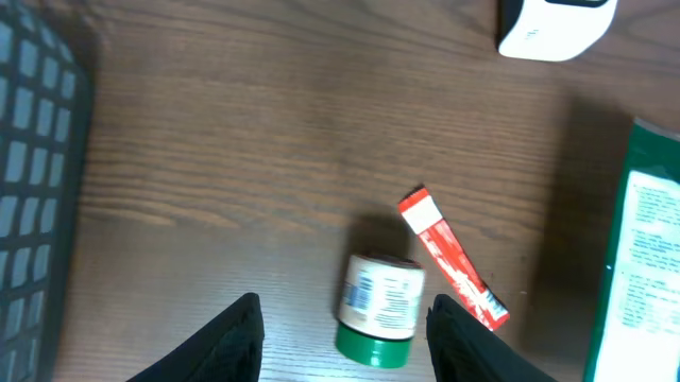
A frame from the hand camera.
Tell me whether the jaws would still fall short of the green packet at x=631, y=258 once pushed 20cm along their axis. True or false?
False.
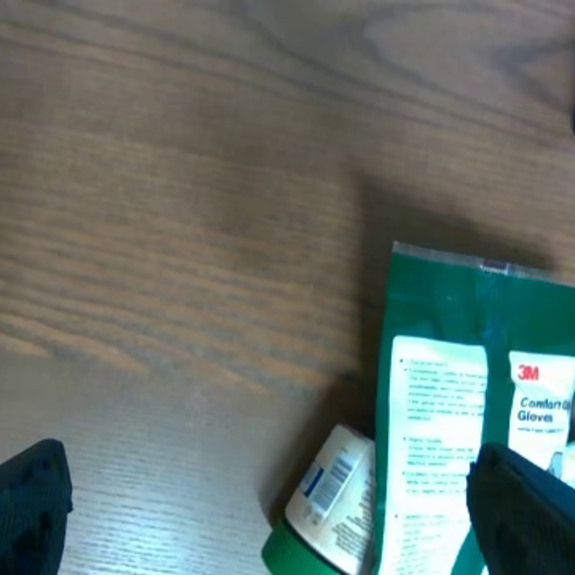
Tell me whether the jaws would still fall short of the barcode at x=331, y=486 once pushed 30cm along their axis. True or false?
False.
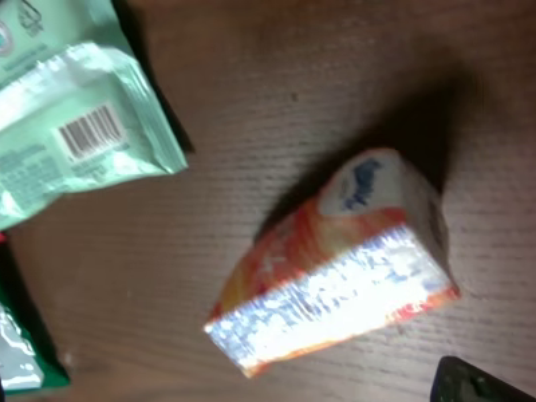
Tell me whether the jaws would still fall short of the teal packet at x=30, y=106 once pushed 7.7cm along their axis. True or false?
True.
